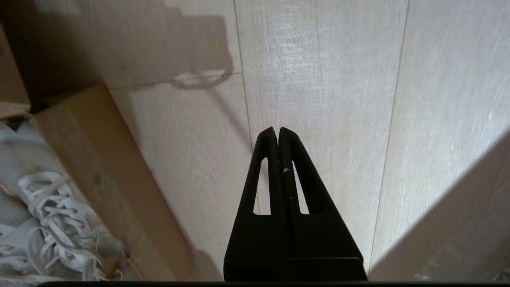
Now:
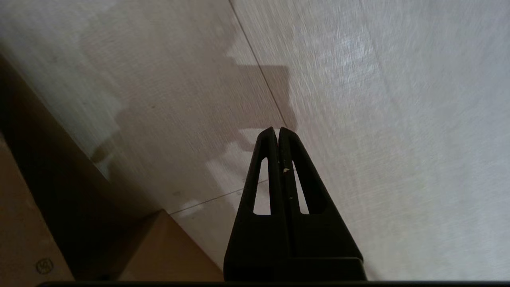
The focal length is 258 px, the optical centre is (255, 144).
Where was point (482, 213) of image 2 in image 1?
[356, 143]
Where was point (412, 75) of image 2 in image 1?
[337, 18]
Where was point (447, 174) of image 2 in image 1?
[342, 106]
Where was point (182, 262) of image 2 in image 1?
[115, 130]
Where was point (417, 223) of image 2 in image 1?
[314, 143]
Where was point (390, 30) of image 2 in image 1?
out of view
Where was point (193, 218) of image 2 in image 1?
[132, 98]
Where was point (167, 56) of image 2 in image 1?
out of view
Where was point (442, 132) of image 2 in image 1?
[345, 71]
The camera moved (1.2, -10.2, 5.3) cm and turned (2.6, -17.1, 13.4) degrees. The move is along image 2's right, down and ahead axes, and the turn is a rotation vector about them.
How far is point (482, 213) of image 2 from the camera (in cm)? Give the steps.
Same point in image 1: (356, 143)
Lens distortion: small
With the camera's turn undone = (356, 143) rotated by (-2.6, 17.1, -13.4) degrees = (457, 118)
Disparity in y = 118 - 213 = -95 px
Pixels from centre = 118 - 144 = -26 px
Depth = (focal length * move down - pixels from centre * move ahead) / disparity = (258 * (-10.2) - (-26) * 5.3) / (-95) = (-2631.6 - (-137.8)) / (-95) = -2493.8 / (-95) = 26.3 cm
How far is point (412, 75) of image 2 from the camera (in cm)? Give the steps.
Same point in image 1: (337, 18)
Lens distortion: small
With the camera's turn undone = (337, 18) rotated by (-2.6, 17.1, -13.4) degrees = (393, -10)
Disparity in y = -10 - 75 = -85 px
Pixels from centre = -10 - 144 = -154 px
Depth = (focal length * move down - pixels from centre * move ahead) / disparity = (258 * (-10.2) - (-154) * 5.3) / (-85) = (-2631.6 - (-816.2)) / (-85) = -1815.4 / (-85) = 21.4 cm
